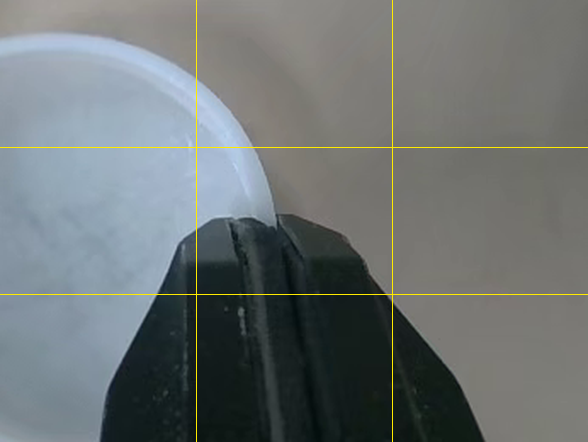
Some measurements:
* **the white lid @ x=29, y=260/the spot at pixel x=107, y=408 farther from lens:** the white lid @ x=29, y=260
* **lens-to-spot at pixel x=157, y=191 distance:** 10.2 cm
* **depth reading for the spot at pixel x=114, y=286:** 10.4 cm
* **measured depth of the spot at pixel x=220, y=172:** 10.1 cm
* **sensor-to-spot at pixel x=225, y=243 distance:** 9.1 cm
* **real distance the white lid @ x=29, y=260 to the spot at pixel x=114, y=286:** 1.4 cm
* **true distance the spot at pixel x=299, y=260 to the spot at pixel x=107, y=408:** 3.1 cm
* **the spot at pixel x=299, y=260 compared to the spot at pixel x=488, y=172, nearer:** the spot at pixel x=299, y=260
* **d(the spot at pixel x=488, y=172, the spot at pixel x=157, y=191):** 5.2 cm
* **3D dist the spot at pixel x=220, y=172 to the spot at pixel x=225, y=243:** 1.4 cm
